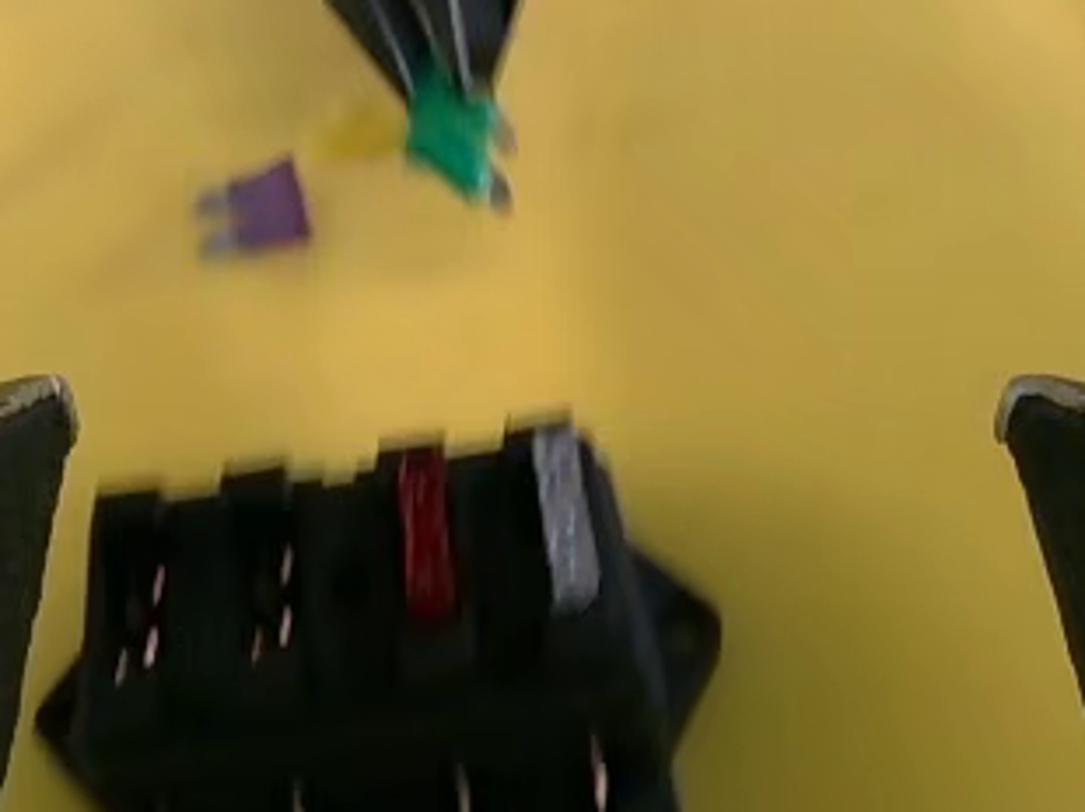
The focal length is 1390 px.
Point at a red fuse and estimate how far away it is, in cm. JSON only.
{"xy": [418, 523], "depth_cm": 14.8}
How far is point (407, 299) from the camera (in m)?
0.216
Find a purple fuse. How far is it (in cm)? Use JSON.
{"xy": [260, 211], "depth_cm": 23.1}
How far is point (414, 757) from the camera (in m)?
0.146
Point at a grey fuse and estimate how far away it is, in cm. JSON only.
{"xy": [565, 516], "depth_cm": 14.7}
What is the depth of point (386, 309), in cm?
21.5
